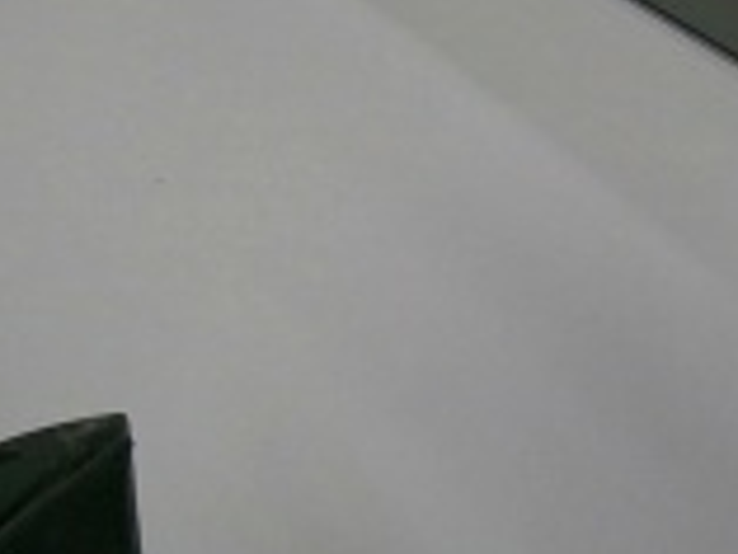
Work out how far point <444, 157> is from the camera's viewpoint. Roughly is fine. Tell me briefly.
About 200 millimeters.
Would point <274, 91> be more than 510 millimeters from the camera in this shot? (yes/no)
No
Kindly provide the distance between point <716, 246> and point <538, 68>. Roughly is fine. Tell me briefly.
Approximately 60 millimeters.
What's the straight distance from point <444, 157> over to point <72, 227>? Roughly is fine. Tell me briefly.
approx 72 millimeters
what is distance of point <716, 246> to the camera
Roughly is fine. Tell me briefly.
About 172 millimeters.
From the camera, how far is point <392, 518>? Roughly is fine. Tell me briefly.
Looks like 151 millimeters.
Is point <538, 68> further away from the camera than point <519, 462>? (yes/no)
Yes
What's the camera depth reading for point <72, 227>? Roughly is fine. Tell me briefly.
Approximately 208 millimeters.
